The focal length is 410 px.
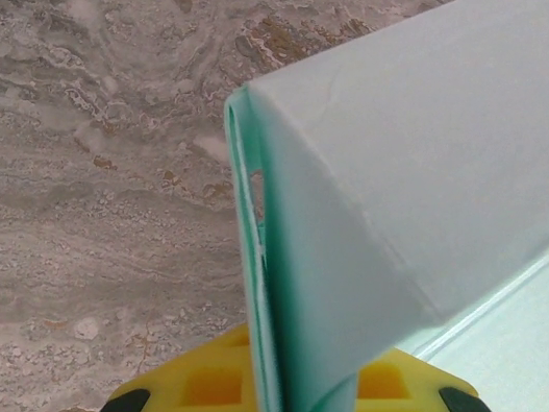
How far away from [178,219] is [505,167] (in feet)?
0.564

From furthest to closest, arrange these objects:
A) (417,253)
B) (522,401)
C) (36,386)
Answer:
1. (522,401)
2. (36,386)
3. (417,253)

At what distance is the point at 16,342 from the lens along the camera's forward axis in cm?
18.8

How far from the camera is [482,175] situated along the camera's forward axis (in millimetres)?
79

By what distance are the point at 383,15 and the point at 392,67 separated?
9.05 inches

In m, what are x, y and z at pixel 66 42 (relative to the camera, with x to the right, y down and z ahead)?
(-0.113, -0.089, 0.221)

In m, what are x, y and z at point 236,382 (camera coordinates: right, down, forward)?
(-0.006, 0.030, 0.071)

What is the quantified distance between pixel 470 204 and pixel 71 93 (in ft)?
0.692

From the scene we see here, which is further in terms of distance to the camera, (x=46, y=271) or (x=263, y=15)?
(x=263, y=15)

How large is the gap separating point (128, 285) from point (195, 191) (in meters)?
0.059

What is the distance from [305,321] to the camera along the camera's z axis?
2.84 inches

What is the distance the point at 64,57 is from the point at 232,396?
8.43 inches

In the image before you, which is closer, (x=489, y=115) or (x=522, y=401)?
(x=489, y=115)

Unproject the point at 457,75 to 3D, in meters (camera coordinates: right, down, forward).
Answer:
(0.043, -0.031, 0.094)

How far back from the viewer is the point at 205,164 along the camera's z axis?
0.759 ft

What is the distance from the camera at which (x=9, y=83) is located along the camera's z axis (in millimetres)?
209

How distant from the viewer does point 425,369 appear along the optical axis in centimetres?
6.8

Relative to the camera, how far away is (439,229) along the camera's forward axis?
0.072 meters

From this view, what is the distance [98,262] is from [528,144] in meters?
0.190

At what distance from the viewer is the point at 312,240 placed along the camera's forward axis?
3.08 inches

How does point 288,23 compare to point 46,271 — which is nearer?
point 46,271

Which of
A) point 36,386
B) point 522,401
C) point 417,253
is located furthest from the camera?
point 522,401

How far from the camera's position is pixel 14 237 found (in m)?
0.196
